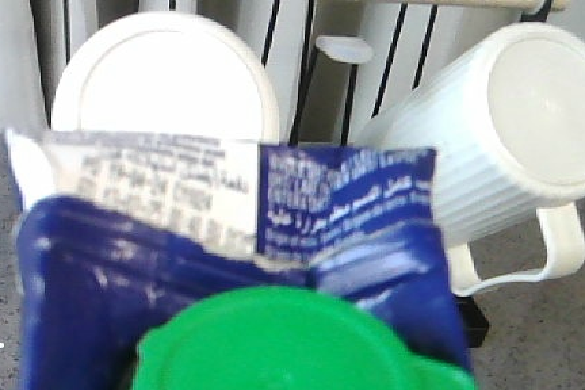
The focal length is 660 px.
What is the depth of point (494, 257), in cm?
45.2
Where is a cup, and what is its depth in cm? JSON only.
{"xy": [520, 118], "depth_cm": 25.9}
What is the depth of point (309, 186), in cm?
9.8
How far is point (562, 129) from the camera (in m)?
0.263
